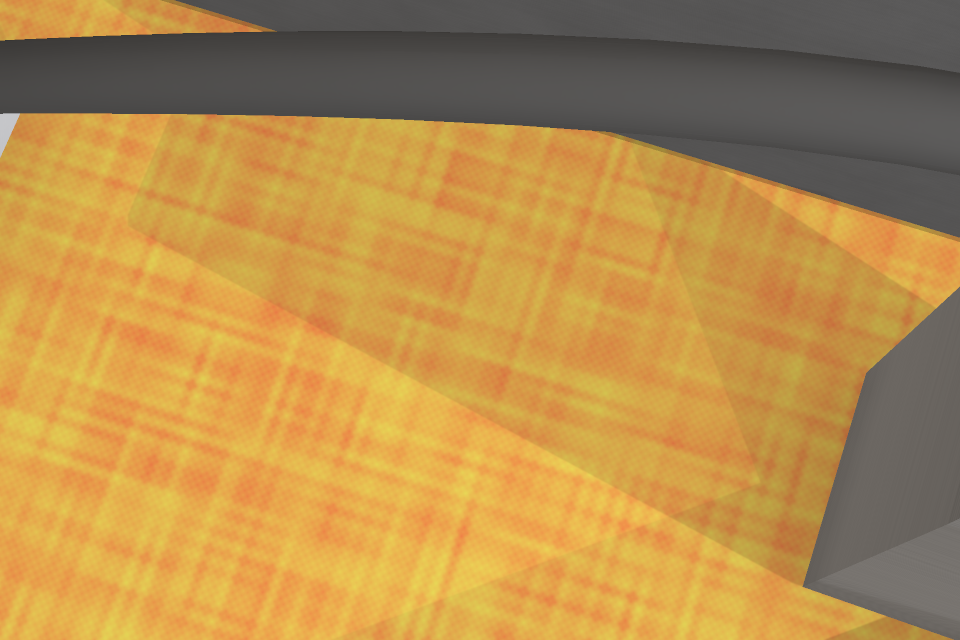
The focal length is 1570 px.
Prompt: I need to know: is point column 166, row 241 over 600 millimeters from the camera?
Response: No.

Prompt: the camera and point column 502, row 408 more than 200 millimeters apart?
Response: Yes.

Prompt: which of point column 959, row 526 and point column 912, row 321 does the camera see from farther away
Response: Point column 912, row 321.

